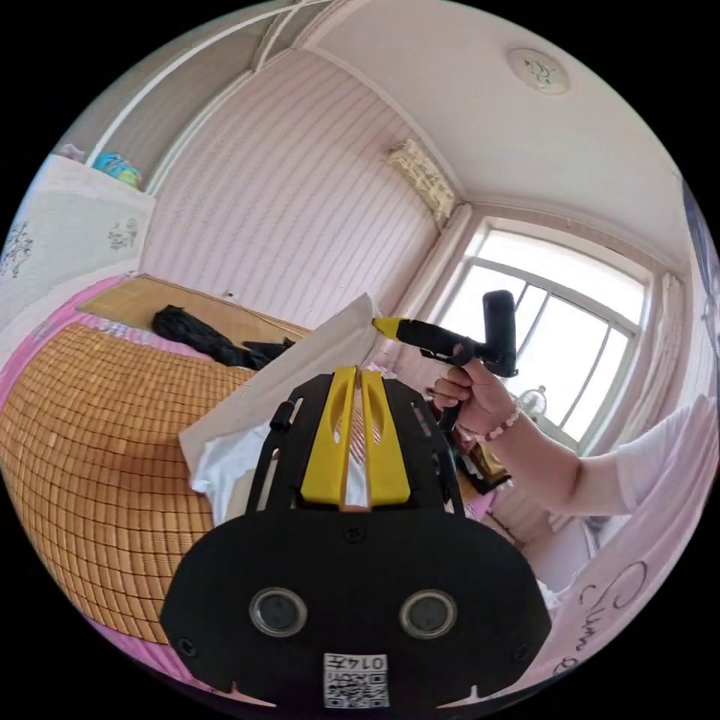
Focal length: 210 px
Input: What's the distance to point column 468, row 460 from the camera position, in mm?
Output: 1023 mm.
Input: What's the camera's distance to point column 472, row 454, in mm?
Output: 1020 mm.
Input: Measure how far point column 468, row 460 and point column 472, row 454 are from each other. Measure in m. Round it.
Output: 0.04 m.
